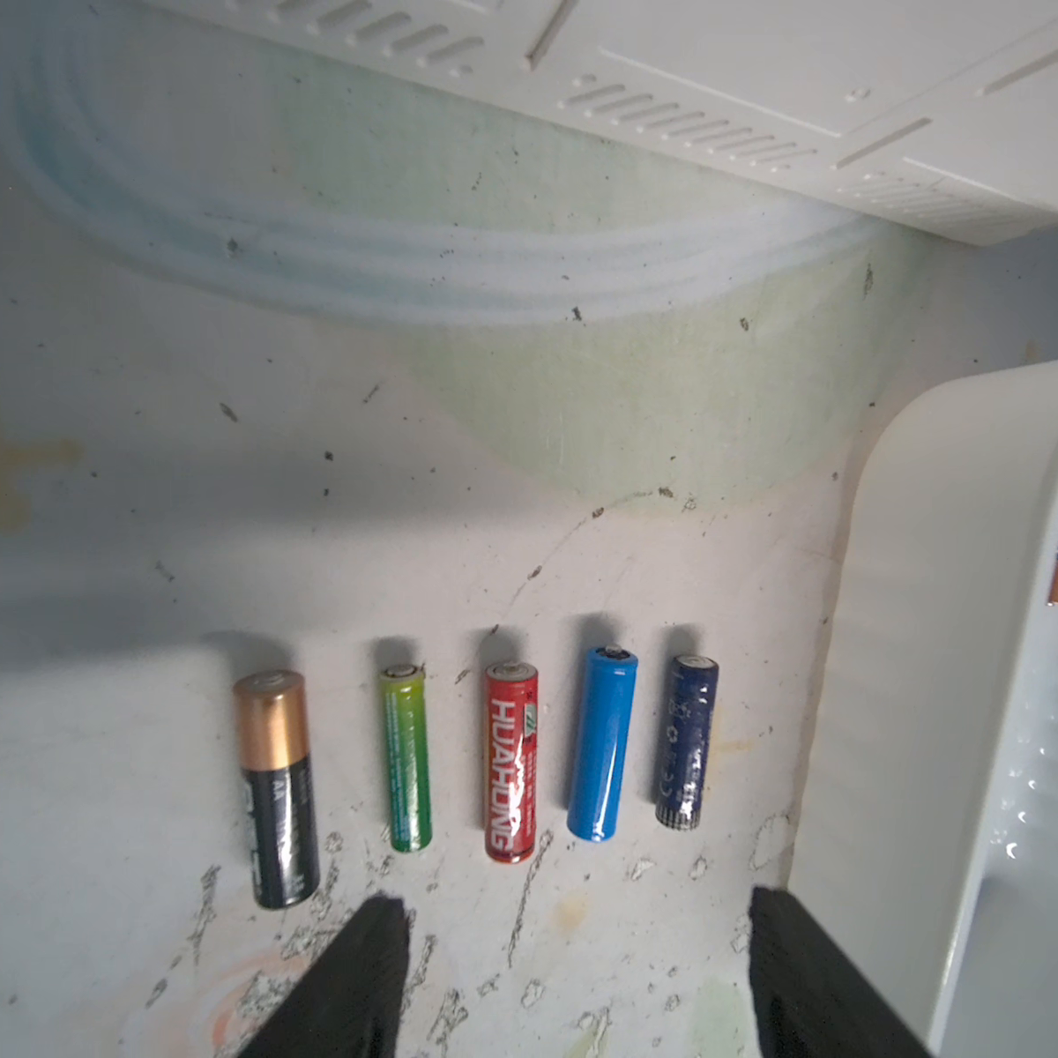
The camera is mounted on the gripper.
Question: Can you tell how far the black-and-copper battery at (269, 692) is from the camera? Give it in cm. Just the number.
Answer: 12.3

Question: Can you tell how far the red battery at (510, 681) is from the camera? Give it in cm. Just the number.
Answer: 14.4

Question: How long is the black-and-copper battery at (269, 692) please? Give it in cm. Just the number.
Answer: 4.9

